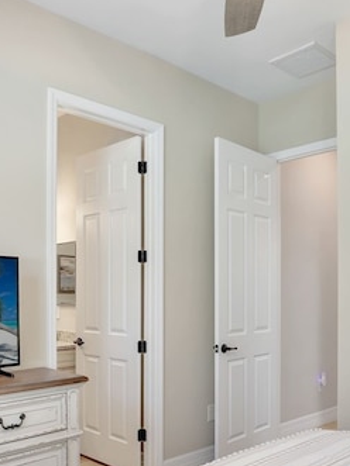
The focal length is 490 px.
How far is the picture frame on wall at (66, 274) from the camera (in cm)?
437.9
